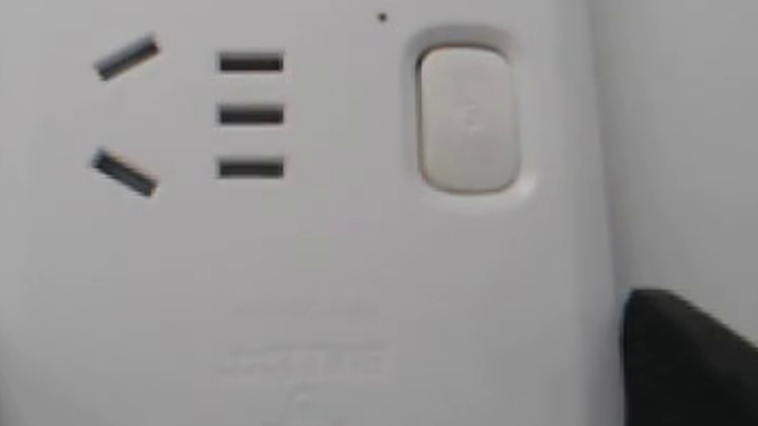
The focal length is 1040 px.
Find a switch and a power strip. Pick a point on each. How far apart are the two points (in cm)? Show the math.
Switch: at (469, 118), depth ≈ 11.4 cm
Power strip: at (303, 312), depth ≈ 10.8 cm
Offset across the image ≈ 2.7 cm
Depth offset = 11.4 - 10.8 = 0.6 cm
Total distance = √(offset across the image² + depth offset²) = √(2.7² + 0.6²) = 2.8 cm
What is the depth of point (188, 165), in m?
0.111
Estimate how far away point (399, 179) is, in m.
0.111
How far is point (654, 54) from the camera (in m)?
0.152
